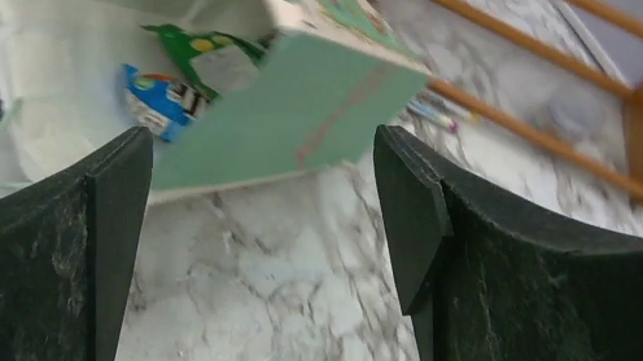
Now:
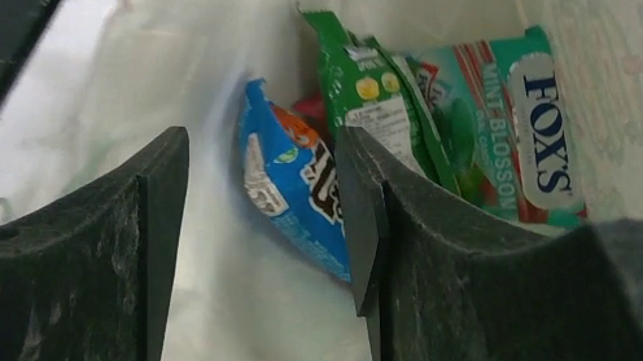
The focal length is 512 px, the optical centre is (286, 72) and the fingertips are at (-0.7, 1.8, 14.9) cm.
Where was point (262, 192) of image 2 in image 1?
[148, 117]
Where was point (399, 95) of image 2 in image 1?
[233, 44]
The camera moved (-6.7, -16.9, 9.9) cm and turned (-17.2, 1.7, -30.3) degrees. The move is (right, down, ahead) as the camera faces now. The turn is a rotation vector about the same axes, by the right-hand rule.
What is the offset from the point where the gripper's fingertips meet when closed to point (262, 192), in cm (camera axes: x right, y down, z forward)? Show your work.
Same point in image 1: (148, 117)
Lens distortion: small
Without the rotation = (148, 117) rotated by (17.2, -1.7, 30.3) degrees = (163, -116)
Parallax in y = -116 − 192 = -308 px
Pixels from centre = -116 − 72 = -188 px
Depth = (focal length × move down − pixels from centre × move ahead) / parallax = (512 × (-16.9) − (-188) × 9.9) / (-308) = (-8652.8 − (-1861.2)) / (-308) = -6791.6 / (-308) = 22.1 cm
Right of the camera = (x − centre x) × depth / focal length = (262 − 286) × 22.1 / 512 = -1.0 cm
Down from the camera = (y − centre y) × depth / focal length = (192 − 72) × 22.1 / 512 = 5.2 cm
Offset = (right, down, depth) − fingertips = (-1.0, 5.2, 22.1) − (-0.7, 1.8, 14.9) = (-0.3, 3.4, 7.2) cm
Between the fingers? no
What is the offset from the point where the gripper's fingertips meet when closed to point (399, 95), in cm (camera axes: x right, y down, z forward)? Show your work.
Same point in image 1: (233, 44)
Lens distortion: small
Without the rotation = (233, 44) rotated by (17.2, -1.7, 30.3) degrees = (279, -140)
Parallax in y = -140 − 95 = -235 px
Pixels from centre = -140 − 72 = -212 px
Depth = (focal length × move down − pixels from centre × move ahead) / parallax = (512 × (-16.9) − (-212) × 9.9) / (-235) = (-8652.8 − (-2098.8)) / (-235) = -6554 / (-235) = 27.9 cm
Right of the camera = (x − centre x) × depth / focal length = (399 − 286) × 27.9 / 512 = 6.2 cm
Down from the camera = (y − centre y) × depth / focal length = (95 − 72) × 27.9 / 512 = 1.3 cm
Offset = (right, down, depth) − fingertips = (6.2, 1.3, 27.9) − (-0.7, 1.8, 14.9) = (6.9, -0.5, 13.0) cm
Between the fingers? no
